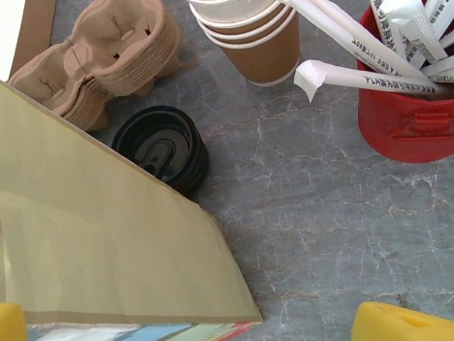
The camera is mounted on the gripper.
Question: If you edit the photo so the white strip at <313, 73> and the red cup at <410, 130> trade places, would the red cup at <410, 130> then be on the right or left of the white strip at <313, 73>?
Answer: Left

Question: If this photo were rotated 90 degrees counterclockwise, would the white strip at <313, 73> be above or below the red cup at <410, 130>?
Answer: Below

